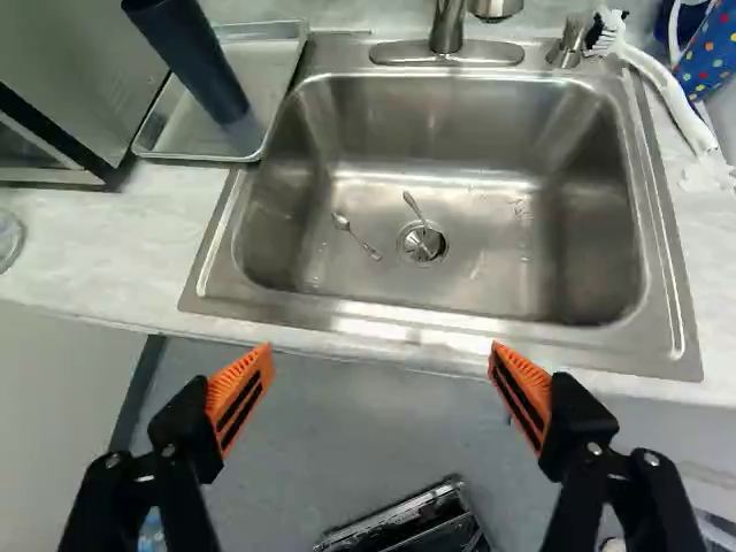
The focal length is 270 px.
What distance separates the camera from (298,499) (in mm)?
1044

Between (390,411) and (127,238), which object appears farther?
(390,411)

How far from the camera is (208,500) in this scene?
1.061 metres

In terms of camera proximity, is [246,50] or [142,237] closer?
[142,237]

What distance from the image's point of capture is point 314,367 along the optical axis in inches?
46.65

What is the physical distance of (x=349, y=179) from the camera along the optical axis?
0.518 meters

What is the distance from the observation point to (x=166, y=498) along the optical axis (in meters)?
0.088

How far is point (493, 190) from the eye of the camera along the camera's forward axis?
493mm

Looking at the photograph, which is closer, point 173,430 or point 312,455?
point 173,430

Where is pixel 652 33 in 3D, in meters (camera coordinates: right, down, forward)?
(0.508, -0.470, 0.474)

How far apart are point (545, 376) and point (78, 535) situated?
188 mm

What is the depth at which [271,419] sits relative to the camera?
1.137 metres

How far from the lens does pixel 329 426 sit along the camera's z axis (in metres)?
1.114

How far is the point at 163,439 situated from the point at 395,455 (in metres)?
1.143

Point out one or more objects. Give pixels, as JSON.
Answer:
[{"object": "sink", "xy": [436, 124]}]

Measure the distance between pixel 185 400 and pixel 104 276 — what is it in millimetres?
435

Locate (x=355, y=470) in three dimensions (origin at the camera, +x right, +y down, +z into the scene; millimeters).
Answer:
(-86, 710, 1060)

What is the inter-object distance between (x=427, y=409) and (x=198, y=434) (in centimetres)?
111.7
